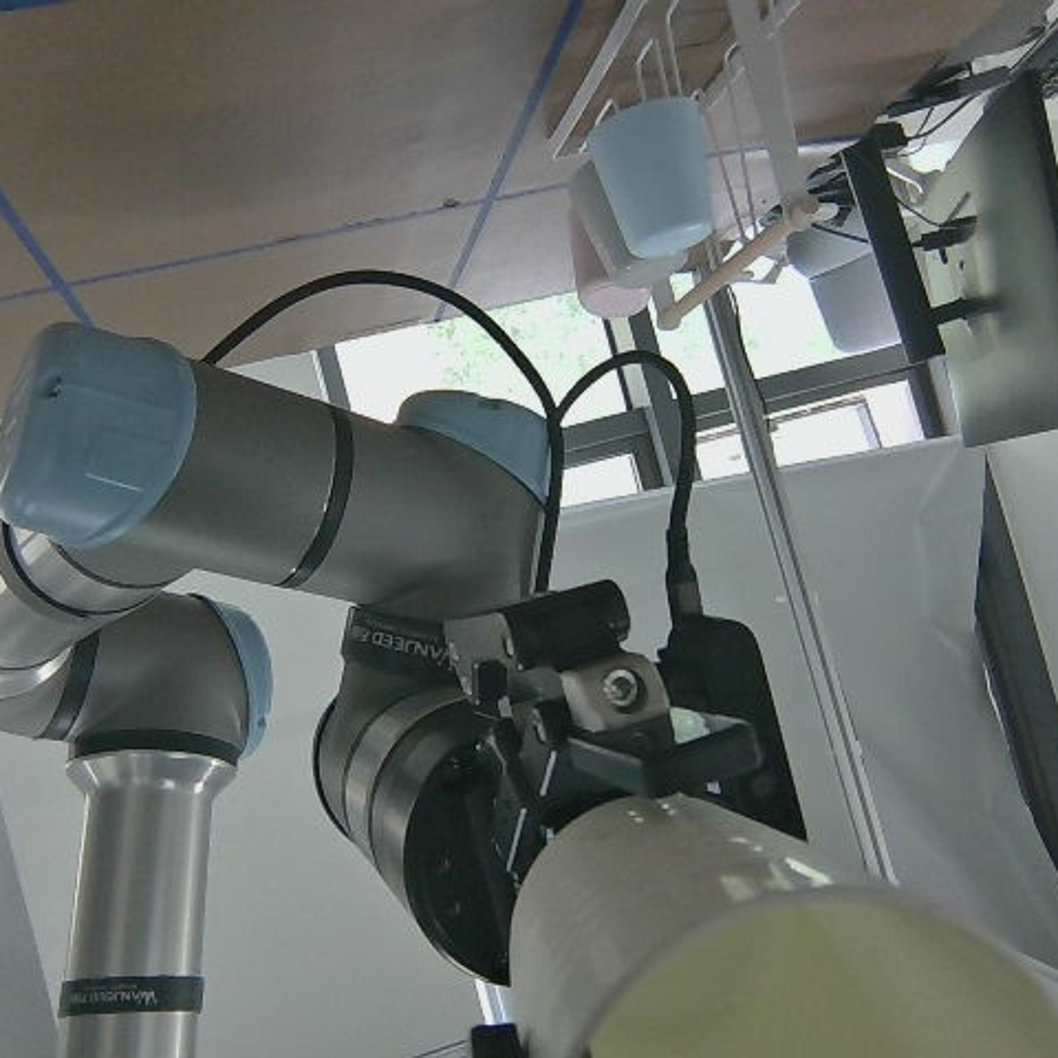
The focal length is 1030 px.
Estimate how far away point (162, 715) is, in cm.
60.4
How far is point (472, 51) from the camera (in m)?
0.682
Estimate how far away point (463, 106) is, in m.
0.759
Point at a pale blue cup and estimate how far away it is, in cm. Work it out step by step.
Position in the image: (646, 148)
Opposite edges: (638, 104), (675, 251)
Apparent size = sqrt((675 - 638)^2 + (251 - 104)^2) = 152 px
Actual size: about 9.5 cm
Distance = focal length * actual size / apparent size = 1030 * 9.5 / 152 = 64.4 cm
